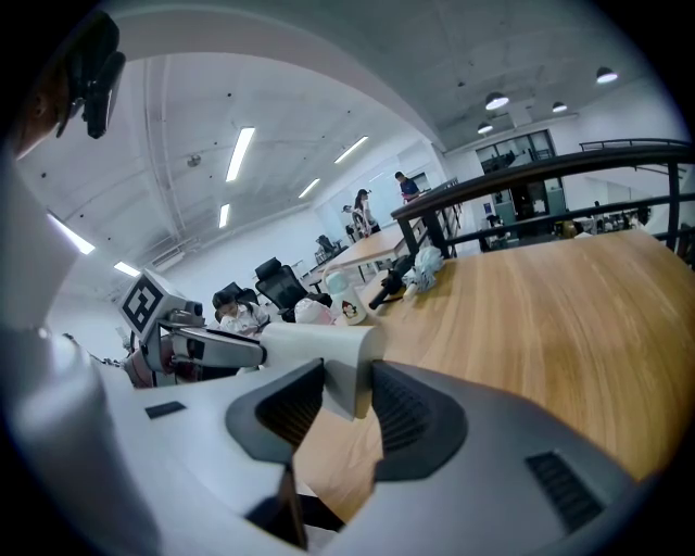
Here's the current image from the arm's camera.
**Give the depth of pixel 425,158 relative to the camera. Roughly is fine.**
about 390 centimeters

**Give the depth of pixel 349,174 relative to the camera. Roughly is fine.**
about 507 centimeters

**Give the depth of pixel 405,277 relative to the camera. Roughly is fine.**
about 54 centimeters

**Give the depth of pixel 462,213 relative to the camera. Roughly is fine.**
about 348 centimeters

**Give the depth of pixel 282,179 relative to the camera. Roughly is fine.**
about 468 centimeters

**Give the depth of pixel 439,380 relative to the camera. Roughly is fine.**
about 7 centimeters

